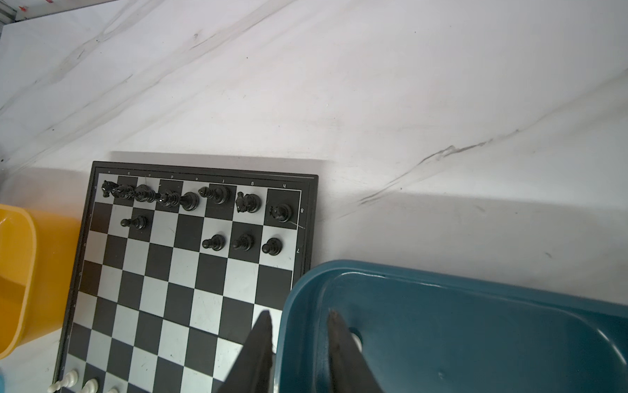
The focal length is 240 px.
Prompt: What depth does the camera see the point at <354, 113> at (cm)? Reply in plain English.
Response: The distance from the camera to the point at <354, 113> is 24.4 centimeters.

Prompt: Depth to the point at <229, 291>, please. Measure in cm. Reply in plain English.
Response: The camera is separated from the point at <229, 291> by 23.4 centimeters.

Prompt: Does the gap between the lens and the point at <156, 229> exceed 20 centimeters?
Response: Yep

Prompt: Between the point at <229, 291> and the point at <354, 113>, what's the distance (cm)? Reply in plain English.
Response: The estimated distance from the point at <354, 113> to the point at <229, 291> is 21.2 centimeters.

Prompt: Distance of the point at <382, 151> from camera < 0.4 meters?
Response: Yep

